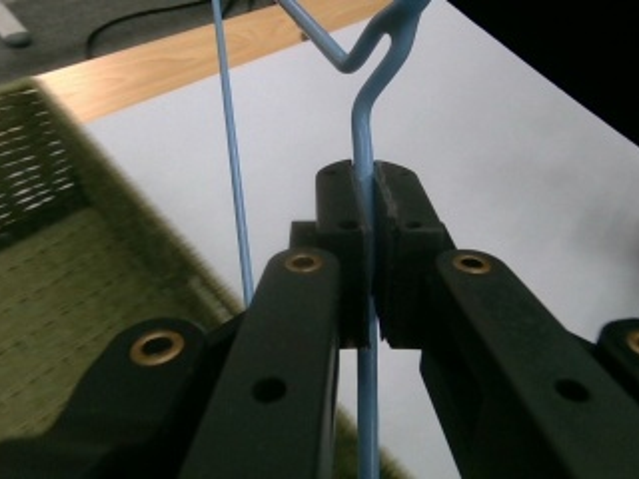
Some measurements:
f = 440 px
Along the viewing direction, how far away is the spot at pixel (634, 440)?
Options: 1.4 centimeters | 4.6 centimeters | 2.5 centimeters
4.6 centimeters
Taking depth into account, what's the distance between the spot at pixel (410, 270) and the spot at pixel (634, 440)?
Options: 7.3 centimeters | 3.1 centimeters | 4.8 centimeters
4.8 centimeters
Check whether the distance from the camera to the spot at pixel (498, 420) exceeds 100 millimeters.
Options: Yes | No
No
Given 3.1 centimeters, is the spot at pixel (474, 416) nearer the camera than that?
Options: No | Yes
No
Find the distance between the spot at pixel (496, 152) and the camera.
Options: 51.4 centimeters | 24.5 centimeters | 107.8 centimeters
51.4 centimeters
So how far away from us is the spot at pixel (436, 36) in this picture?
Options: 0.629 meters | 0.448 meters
0.629 meters
